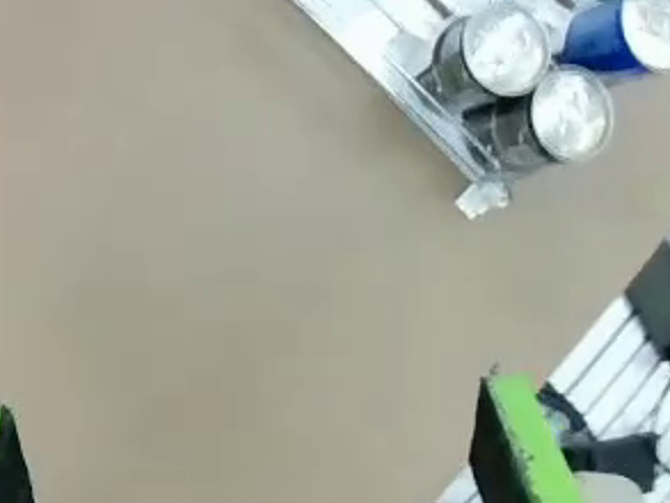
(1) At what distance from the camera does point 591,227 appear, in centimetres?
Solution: 59.1 centimetres
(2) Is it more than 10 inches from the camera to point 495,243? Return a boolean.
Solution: true
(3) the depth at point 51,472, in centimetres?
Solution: 52.5 centimetres
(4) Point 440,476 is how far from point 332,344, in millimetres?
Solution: 127 millimetres
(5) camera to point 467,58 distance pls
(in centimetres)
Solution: 43.6 centimetres
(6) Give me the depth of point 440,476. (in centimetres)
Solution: 57.8 centimetres
